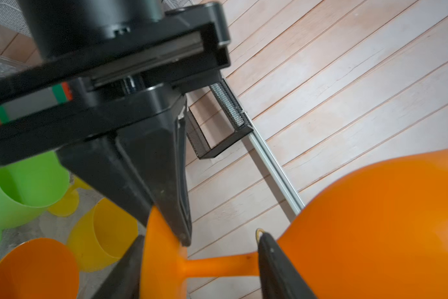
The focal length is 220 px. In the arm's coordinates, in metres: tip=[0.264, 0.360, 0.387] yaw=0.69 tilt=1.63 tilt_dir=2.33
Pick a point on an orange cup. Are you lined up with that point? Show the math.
Orange cup: at (28, 288)
Where the gripper would land, going straight down: (168, 267)
Error right in the picture ≈ 0.010 m (measured in the arm's xy plane; from this camera angle, the point appears left of the landing spot)
Error up in the picture ≈ 0.101 m (measured in the arm's xy plane; from this camera angle, the point appears below the landing spot)
Picture right, in the arm's axes = (cos(yaw), sin(yaw)) = (cos(0.69), sin(0.69)) = (0.771, 0.637)
Picture up, in the arm's axes = (-sin(yaw), cos(yaw)) = (-0.637, 0.771)
Move = error right * picture right + error up * picture up = 0.010 * (0.771, 0.637) + 0.101 * (-0.637, 0.771) = (-0.057, 0.084) m
Goal = tip + move = (0.264, 0.360) + (-0.057, 0.084) = (0.207, 0.444) m
Distance to move = sqrt((-0.057)^2 + 0.084^2) = 0.102 m
Lined up (within 0.02 m)? 0.102 >= 0.02, so no
